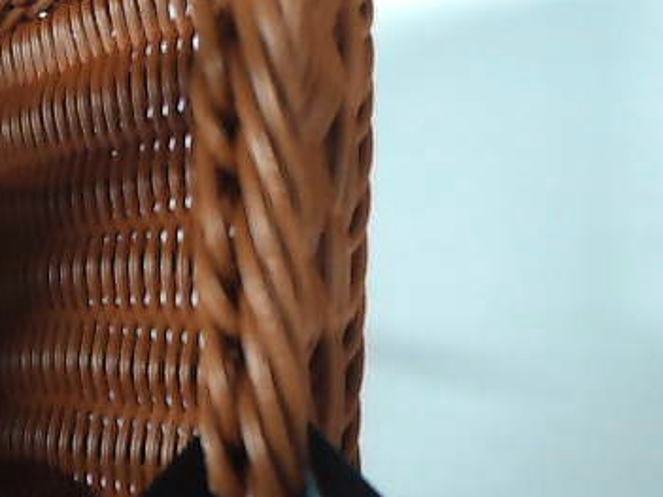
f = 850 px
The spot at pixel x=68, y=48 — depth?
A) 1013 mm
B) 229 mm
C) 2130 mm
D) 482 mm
B)
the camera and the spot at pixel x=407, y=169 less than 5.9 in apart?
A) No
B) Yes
A)
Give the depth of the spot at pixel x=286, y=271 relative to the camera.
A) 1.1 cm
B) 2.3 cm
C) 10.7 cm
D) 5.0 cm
C)
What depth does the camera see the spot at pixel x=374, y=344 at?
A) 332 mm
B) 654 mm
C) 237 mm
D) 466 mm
A)
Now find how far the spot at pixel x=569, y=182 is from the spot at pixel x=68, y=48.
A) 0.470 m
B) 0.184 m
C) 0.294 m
B)
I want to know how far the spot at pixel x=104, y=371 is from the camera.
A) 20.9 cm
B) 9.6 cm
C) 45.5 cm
A)
